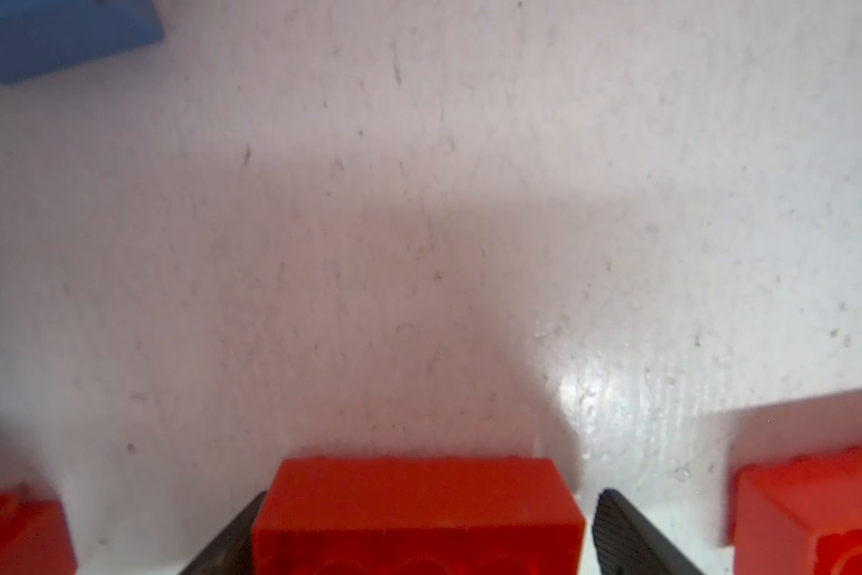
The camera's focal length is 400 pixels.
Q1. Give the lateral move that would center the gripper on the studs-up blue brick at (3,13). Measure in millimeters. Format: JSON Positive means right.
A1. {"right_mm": -60}

